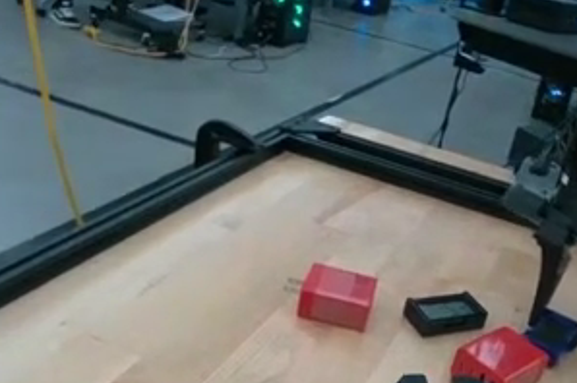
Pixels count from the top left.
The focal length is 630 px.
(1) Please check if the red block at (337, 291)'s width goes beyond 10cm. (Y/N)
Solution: N
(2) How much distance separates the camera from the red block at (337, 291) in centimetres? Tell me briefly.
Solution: The red block at (337, 291) appears at a camera distance of 49.3cm.
